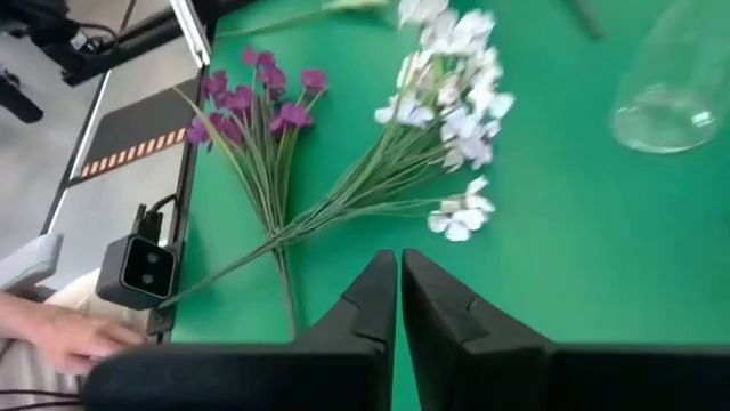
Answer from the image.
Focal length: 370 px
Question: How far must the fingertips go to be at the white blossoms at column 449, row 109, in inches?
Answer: 7.8 inches

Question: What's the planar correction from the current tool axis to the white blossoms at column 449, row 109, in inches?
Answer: 2.2 inches right, 1.0 inches up

